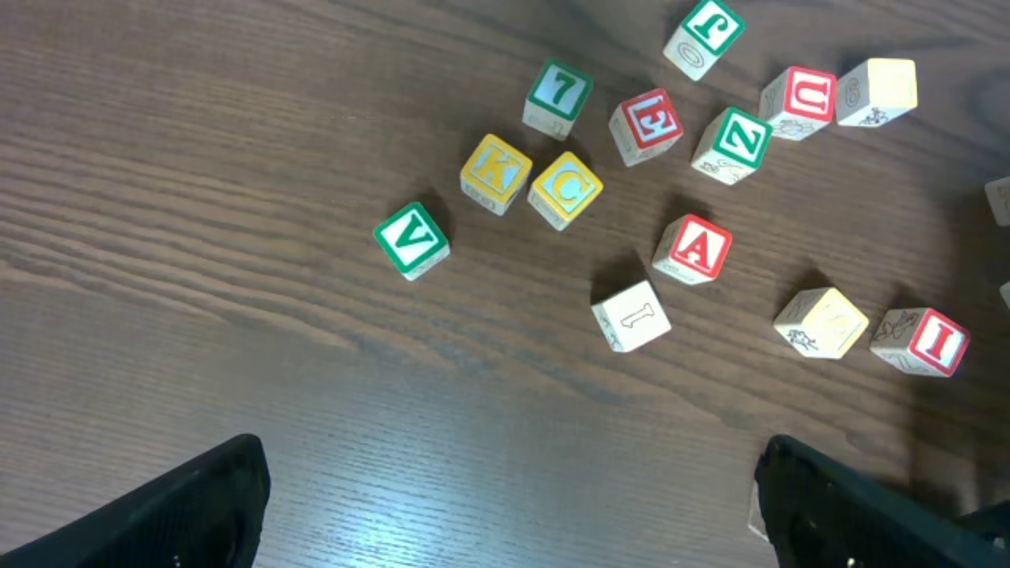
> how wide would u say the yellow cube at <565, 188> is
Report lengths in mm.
37
